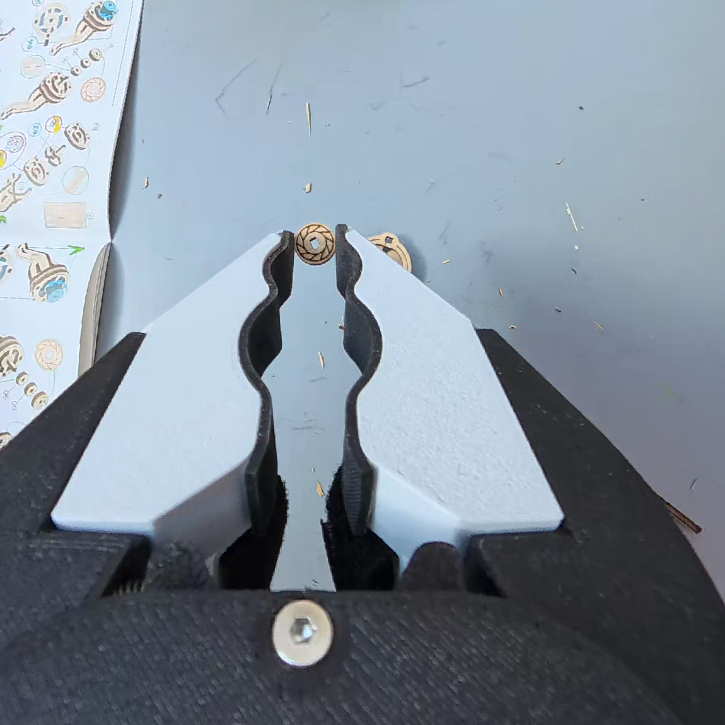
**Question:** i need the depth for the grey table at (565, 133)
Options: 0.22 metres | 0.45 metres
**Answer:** 0.22 metres

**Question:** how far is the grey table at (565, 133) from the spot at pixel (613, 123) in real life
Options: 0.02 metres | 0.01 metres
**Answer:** 0.02 metres

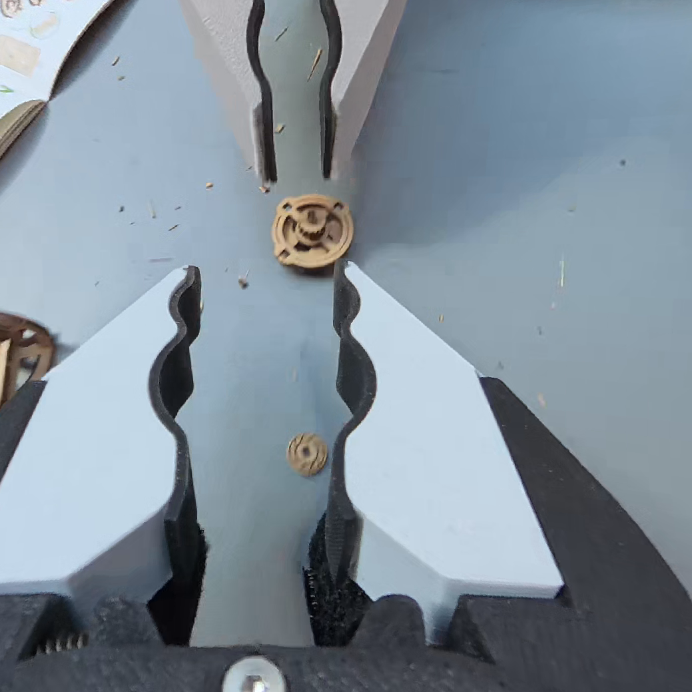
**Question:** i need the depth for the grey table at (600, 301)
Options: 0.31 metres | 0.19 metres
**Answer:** 0.19 metres

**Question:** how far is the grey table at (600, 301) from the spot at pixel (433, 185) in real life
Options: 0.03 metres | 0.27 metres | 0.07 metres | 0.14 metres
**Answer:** 0.07 metres

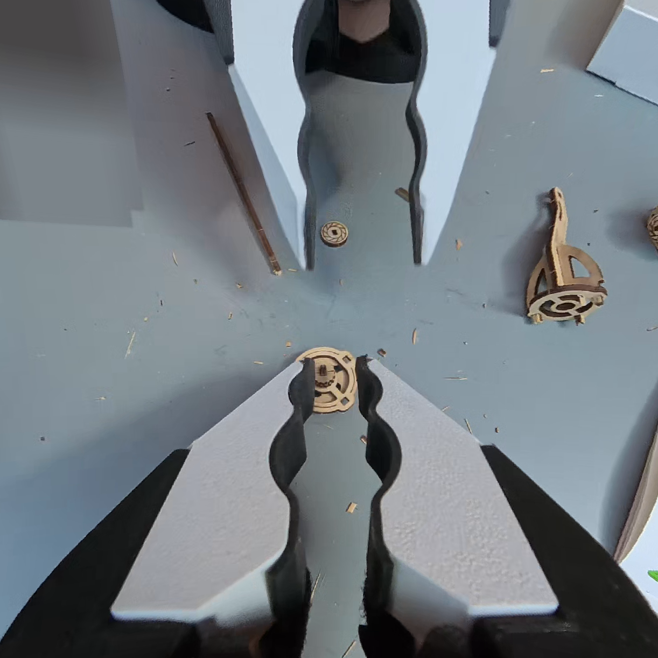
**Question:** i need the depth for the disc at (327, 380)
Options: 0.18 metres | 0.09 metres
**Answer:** 0.18 metres

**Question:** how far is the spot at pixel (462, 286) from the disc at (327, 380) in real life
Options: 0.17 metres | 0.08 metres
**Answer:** 0.08 metres

